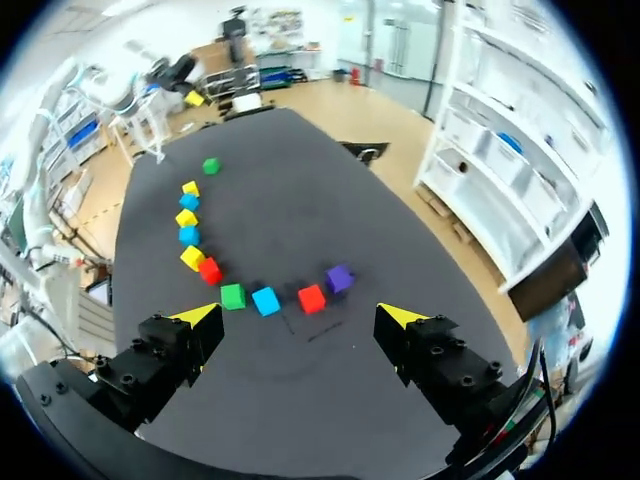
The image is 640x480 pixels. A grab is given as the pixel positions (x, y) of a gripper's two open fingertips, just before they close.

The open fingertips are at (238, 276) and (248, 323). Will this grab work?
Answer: Yes

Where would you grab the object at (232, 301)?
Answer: [[220, 303], [252, 297]]

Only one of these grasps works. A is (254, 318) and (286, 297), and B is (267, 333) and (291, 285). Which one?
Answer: A

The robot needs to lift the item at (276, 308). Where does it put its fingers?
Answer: [[253, 311], [283, 297]]

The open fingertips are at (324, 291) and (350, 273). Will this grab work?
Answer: Yes

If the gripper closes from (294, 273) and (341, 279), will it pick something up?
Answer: No

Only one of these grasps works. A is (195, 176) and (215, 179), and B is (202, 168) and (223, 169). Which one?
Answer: B

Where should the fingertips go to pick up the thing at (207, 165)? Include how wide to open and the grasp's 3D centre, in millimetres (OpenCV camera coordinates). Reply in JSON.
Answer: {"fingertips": [[202, 173], [223, 164]], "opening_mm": 63, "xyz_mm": [-254, -172, 509]}

